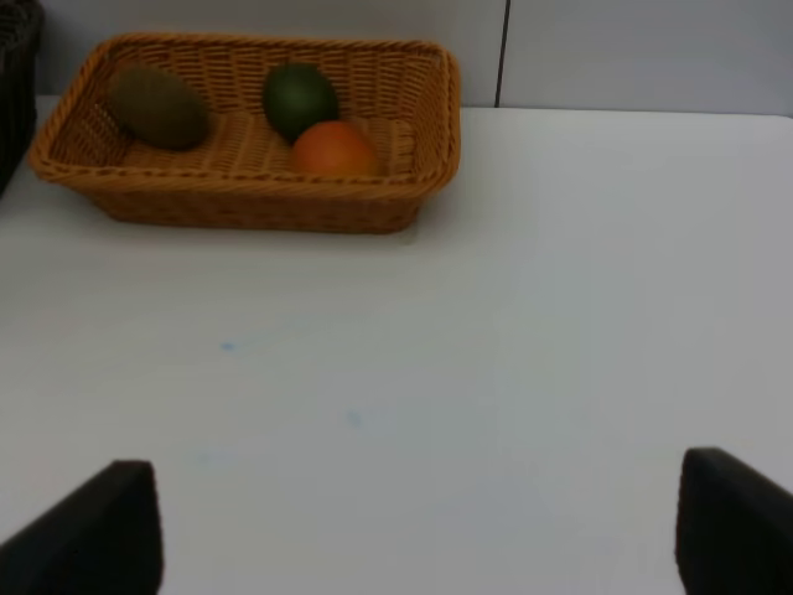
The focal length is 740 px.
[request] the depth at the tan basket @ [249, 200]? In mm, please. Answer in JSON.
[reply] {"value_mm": 518}
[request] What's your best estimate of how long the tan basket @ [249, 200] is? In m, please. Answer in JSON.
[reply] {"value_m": 0.297}
